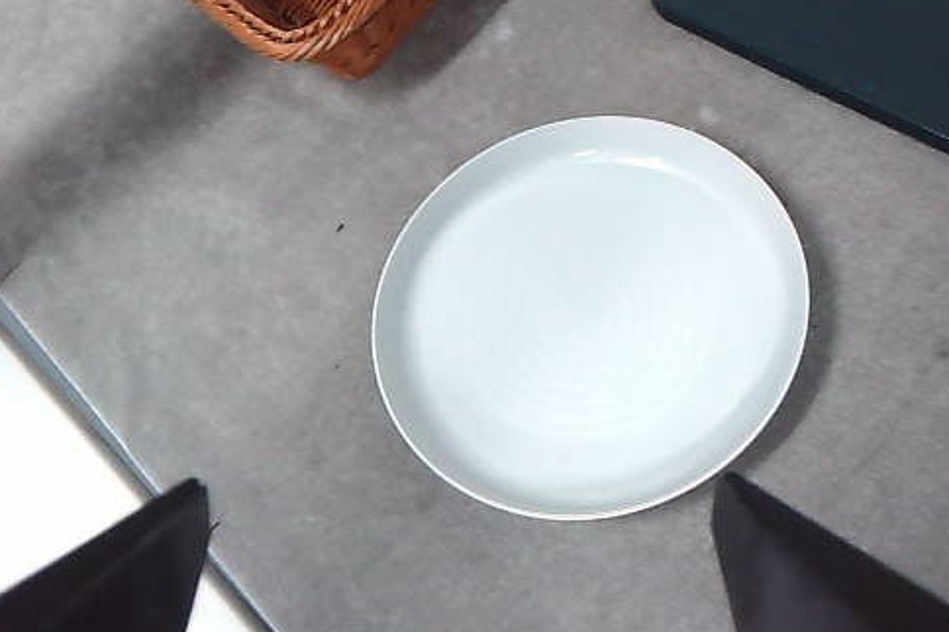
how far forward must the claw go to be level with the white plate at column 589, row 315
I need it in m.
0.250 m
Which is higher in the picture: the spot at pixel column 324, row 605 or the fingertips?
the fingertips
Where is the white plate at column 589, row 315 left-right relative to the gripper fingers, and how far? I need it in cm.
5.6 cm right
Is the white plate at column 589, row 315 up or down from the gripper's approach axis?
down
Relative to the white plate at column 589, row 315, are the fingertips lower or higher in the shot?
lower
